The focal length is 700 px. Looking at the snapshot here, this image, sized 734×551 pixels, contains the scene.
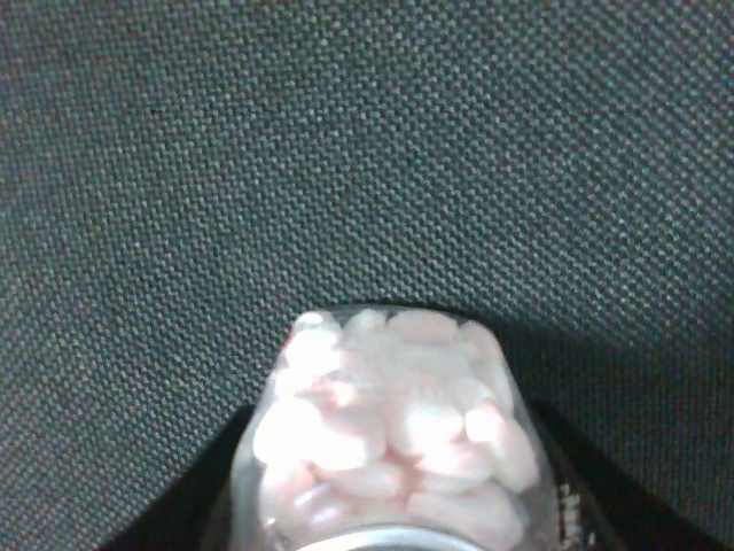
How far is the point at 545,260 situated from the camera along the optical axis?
13.3 centimetres

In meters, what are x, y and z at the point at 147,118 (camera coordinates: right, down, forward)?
(-0.041, -0.029, 0.129)

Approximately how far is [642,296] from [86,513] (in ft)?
0.405

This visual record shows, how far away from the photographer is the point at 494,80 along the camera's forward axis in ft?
0.409

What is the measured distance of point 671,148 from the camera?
0.127 m

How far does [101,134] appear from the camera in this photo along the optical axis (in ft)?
0.437

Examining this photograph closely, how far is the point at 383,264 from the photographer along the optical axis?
0.441 feet

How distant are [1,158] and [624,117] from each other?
0.117 metres

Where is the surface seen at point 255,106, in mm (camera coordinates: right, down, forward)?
(-21, -31, 127)

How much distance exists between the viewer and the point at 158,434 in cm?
14.5

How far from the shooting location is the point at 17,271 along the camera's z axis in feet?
0.459

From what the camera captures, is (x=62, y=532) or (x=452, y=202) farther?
(x=62, y=532)

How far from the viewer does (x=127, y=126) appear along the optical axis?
0.129 metres

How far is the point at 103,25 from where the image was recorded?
128 millimetres

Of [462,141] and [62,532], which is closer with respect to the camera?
[462,141]

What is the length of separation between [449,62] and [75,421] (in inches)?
4.05

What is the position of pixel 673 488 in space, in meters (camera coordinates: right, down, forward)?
(0.063, 0.044, 0.146)

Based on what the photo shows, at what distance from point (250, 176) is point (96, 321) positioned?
0.043 m

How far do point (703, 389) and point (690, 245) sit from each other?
30 millimetres

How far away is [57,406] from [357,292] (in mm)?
66

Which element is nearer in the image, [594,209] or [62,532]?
[594,209]
